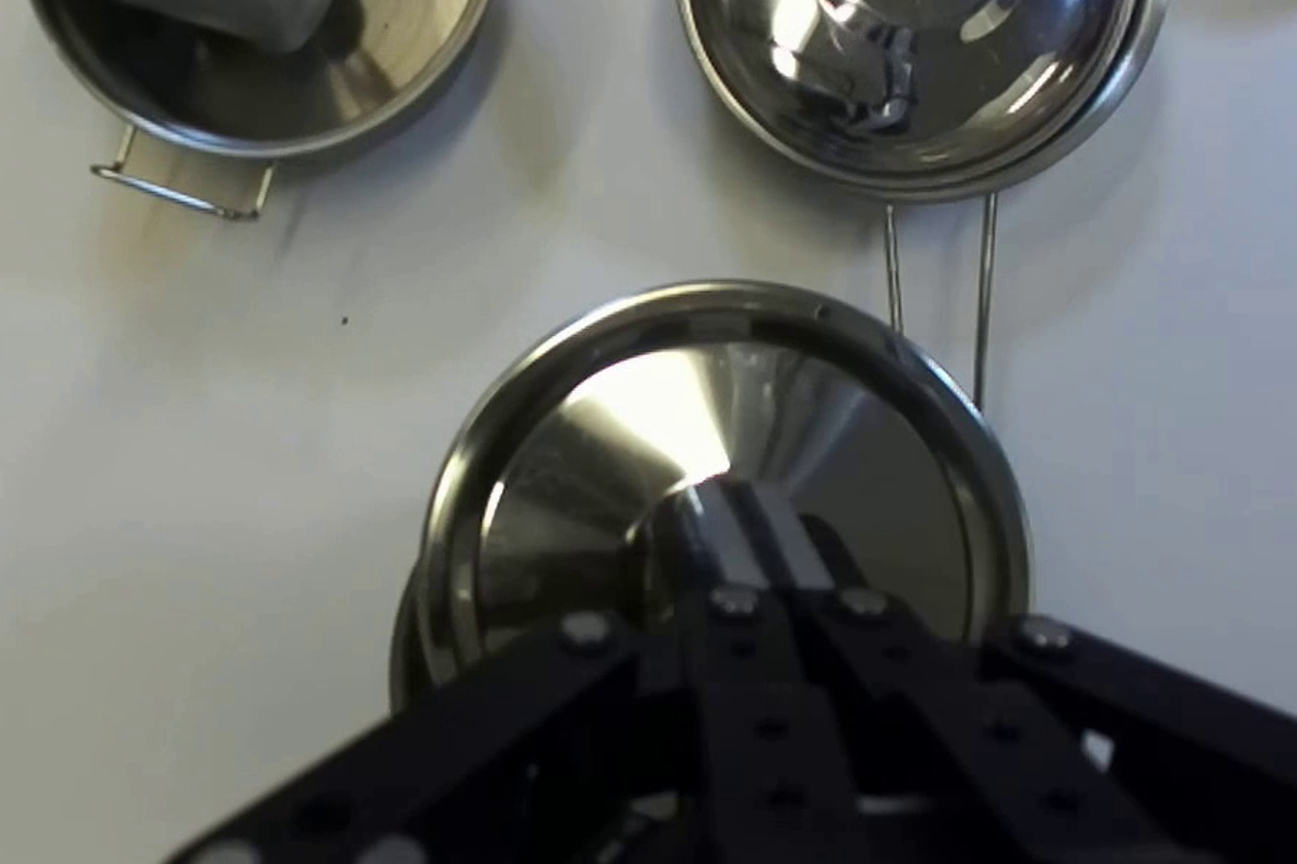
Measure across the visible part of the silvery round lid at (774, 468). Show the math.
True size ≈ 9.9 cm
Endpoints: (426, 510), (996, 442)
Size in the image = sqrt((996 - 426)^2 + (510 - 442)^2) = 574 px
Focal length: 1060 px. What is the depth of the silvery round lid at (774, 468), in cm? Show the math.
Distance from the camera = focal length * true size / size in the image = 1060 * 9.9 / 574 = 18.3 cm
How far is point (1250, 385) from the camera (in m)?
0.24
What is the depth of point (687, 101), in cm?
23.8
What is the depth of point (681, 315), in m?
0.18
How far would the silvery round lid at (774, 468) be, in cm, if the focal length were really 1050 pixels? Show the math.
Distance from the camera = focal length * true size / size in the image = 1050 * 9.9 / 574 = 18.1 cm
